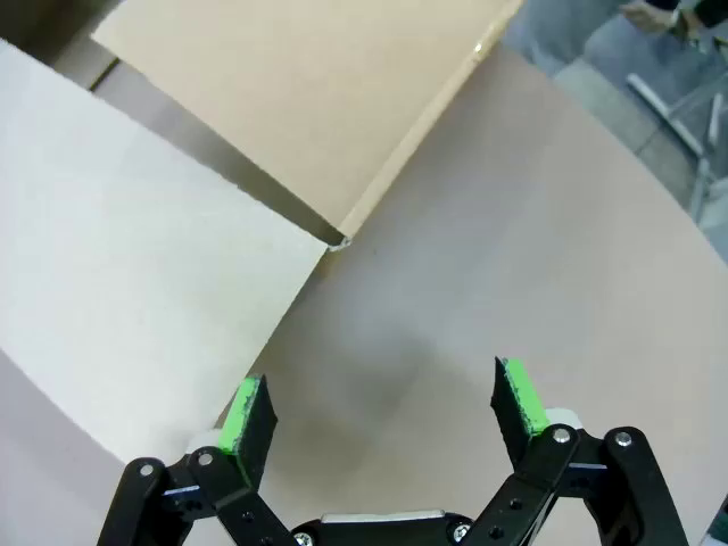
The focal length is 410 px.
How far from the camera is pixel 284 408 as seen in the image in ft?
0.815

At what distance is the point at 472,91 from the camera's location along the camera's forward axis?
0.277 metres

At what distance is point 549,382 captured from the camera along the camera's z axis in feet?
0.795

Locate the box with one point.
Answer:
(286, 102)
